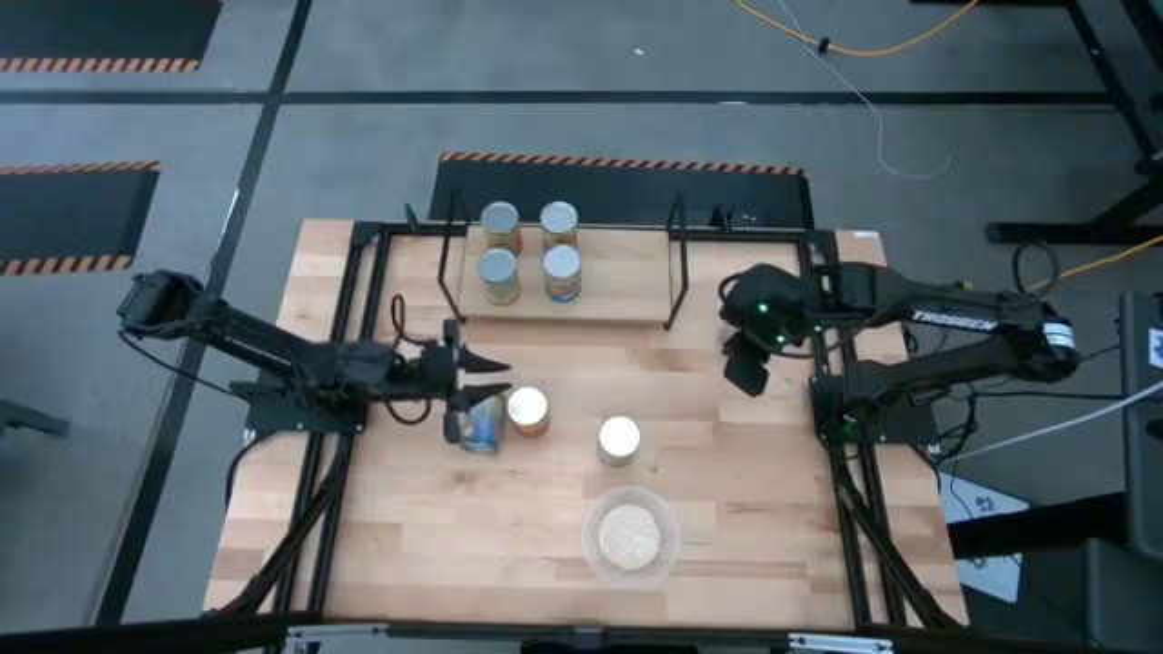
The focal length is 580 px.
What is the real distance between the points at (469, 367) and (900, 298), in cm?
58.2
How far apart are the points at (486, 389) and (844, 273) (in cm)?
50.2
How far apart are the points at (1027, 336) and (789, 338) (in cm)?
26.1
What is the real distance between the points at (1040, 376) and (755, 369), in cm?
33.6
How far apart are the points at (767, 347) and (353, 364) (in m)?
0.564
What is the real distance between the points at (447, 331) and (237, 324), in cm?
27.2
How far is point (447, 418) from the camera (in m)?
0.800
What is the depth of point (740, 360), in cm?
79.7
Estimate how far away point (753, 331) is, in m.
0.803
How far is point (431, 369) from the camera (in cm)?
77.3
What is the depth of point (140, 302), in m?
0.734
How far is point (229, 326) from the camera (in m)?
0.748
